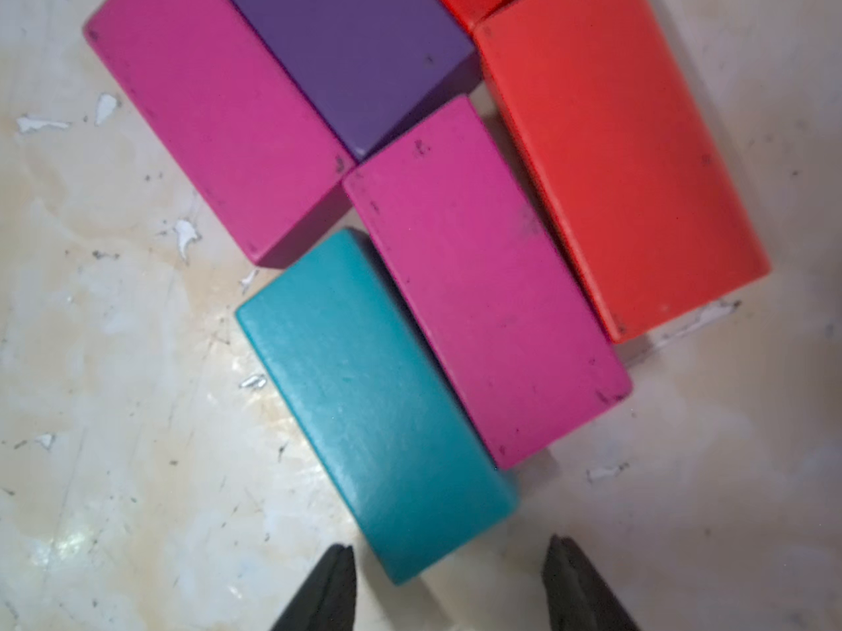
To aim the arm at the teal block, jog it 2 cm to the left and 4 cm up.
